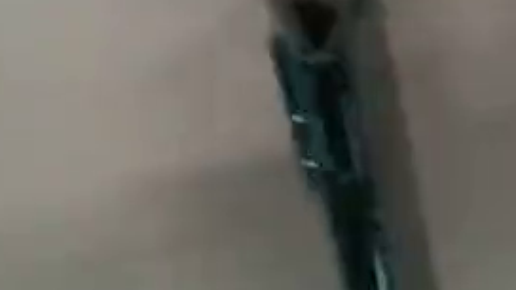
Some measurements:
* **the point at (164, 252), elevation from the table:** 0.0 in
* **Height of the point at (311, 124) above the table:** 2.5 in
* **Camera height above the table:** 9.0 in
